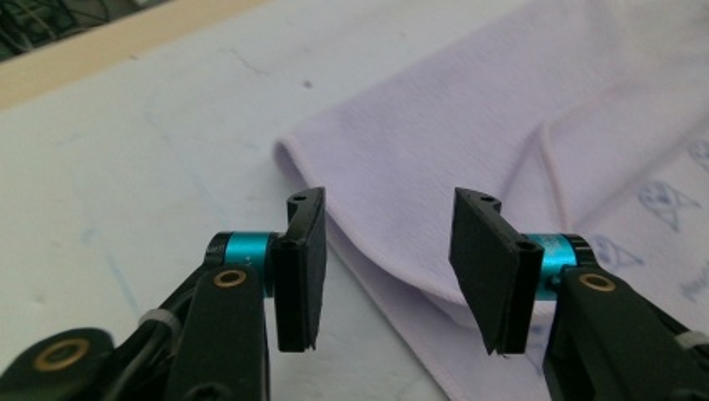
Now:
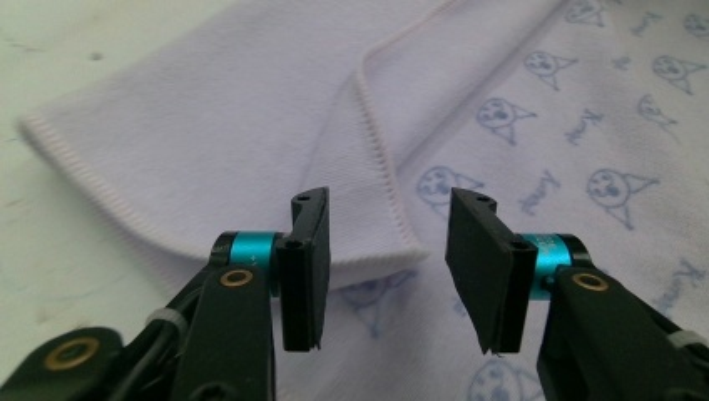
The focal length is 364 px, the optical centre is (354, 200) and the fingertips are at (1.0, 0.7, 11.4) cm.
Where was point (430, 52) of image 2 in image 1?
[598, 128]
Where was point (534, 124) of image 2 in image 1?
[697, 214]
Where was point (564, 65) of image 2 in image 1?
out of view
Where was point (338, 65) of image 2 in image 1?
[515, 128]
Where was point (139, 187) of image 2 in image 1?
[351, 206]
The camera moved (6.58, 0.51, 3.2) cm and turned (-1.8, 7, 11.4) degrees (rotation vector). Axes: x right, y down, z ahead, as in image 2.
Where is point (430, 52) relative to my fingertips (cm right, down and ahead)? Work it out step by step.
In image 1: (598, 128)
Lens distortion: small
Corrected for the turn = (598, 128) rotated by (1.8, -7, -11.4) degrees = (522, 81)
Shift in x = 522 - 430 = 92 px
Pixels from centre = 522 - 354 = 168 px
Depth = (focal length * move right - pixels from centre * move ahead) / shift = (364 * 6.58 - 168 * 3.2) / 92 = (2395.12 - 537.6) / 92 = 1857.52 / 92 = 20.2 cm
Right of the camera = (x - centre x) * depth / focal length = (430 - 354) * 20.2 / 364 = 4.2 cm
Down from the camera = (y - centre y) * depth / focal length = (52 - 200) * 20.2 / 364 = -8.2 cm
Offset = (right, down, depth) - fingertips = (4.2, -8.2, 20.2) - (1.0, 0.7, 11.4) = (3.2, -8.9, 8.8) cm
Would closing now pinch that exact spot? no
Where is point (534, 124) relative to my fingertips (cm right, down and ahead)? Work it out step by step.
In image 1: (697, 214)
Lens distortion: small
Corrected for the turn = (697, 214) rotated by (1.8, -7, -11.4) degrees = (618, 144)
Shift in x = 618 - 534 = 84 px
Pixels from centre = 618 - 354 = 264 px
Depth = (focal length * move right - pixels from centre * move ahead) / shift = (364 * 6.58 - 264 * 3.2) / 84 = (2395.12 - 844.8) / 84 = 1550.32 / 84 = 18.5 cm
Right of the camera = (x - centre x) * depth / focal length = (534 - 354) * 18.5 / 364 = 9.1 cm
Down from the camera = (y - centre y) * depth / focal length = (124 - 200) * 18.5 / 364 = -3.9 cm
Offset = (right, down, depth) - fingertips = (9.1, -3.9, 18.5) - (1.0, 0.7, 11.4) = (8.1, -4.6, 7.1) cm
Would closing now pinch that exact spot? no
